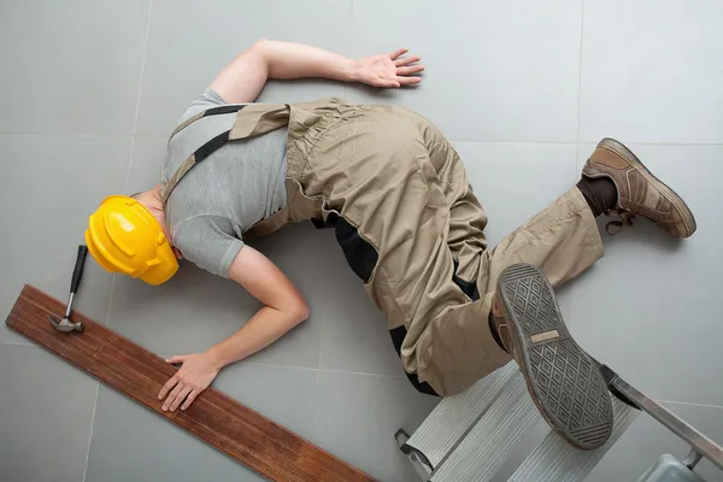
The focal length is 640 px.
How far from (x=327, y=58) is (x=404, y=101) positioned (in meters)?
0.20

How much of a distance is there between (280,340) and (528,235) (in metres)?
0.59

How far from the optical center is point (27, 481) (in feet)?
4.85

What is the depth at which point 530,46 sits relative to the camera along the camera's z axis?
1.39 m

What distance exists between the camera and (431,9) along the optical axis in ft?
4.75

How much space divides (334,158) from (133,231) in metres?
0.41

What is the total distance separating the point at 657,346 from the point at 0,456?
1.49 metres

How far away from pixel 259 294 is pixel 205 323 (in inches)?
8.3

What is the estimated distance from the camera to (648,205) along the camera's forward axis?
4.06 feet

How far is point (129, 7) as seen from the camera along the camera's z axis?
160 cm

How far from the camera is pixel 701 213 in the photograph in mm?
1295

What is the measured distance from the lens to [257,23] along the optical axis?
1.51m

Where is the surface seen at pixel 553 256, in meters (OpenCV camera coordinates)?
(0.37, 0.03, 1.24)

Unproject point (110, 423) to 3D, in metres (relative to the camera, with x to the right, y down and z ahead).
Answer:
(-0.58, 0.42, 1.46)

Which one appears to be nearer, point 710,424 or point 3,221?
point 710,424

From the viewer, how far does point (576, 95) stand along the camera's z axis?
137cm

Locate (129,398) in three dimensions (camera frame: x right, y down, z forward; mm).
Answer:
(-529, 359, 1453)

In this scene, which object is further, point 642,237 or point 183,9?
point 183,9

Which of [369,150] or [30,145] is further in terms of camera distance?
[30,145]

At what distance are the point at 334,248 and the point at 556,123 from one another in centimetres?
55

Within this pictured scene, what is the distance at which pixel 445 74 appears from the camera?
1425 millimetres
